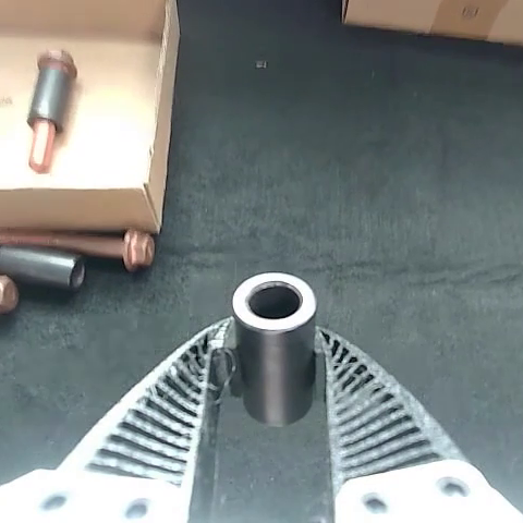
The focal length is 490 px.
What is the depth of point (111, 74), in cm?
30.8
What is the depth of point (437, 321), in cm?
25.3
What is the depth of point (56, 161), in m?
0.274
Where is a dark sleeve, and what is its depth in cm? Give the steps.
Pixel: (275, 349)
Edges: (235, 348), (314, 350)
Span in the image = sqrt((314 - 235)^2 + (350 - 348)^2) = 79 px
Physical span ≈ 1.8 cm
Depth = focal length * physical span / span in the image = 490 * 1.8 / 79 = 11.2 cm
